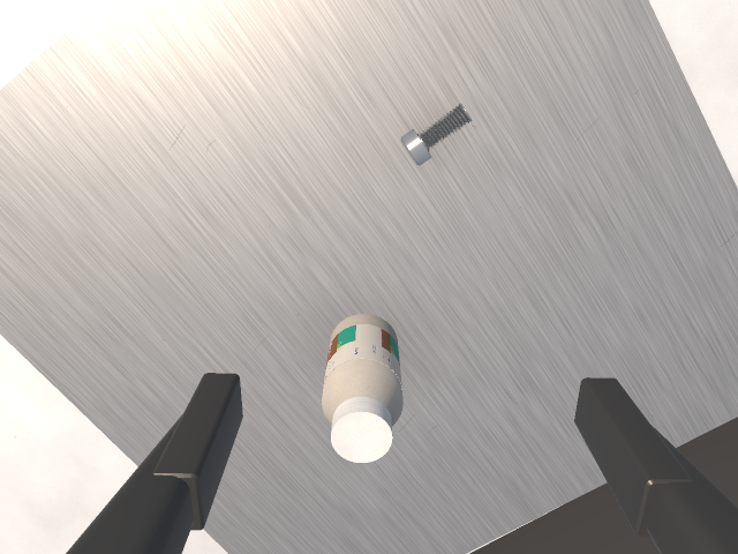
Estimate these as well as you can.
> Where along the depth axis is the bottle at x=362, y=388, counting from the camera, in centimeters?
Somewhere near 28.7 cm.
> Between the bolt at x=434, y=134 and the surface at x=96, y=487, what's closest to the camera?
The bolt at x=434, y=134 is nearer the lens.
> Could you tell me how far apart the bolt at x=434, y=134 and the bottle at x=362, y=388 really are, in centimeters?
Looks like 13.9 cm.
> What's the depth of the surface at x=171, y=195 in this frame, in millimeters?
About 331 mm.
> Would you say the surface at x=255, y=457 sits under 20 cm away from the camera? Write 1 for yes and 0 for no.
0
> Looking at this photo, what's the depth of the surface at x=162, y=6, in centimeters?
The surface at x=162, y=6 sits about 29.5 cm away.
